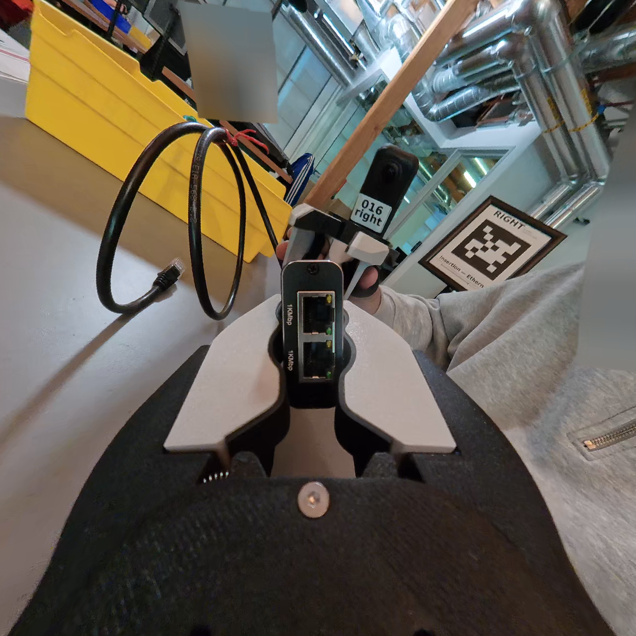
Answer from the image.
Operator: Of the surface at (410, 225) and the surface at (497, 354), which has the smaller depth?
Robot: Going with the surface at (497, 354).
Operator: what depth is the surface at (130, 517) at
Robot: Roughly 2.0 inches from the viewpoint.
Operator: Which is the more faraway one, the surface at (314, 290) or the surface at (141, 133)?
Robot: The surface at (141, 133) is farther.
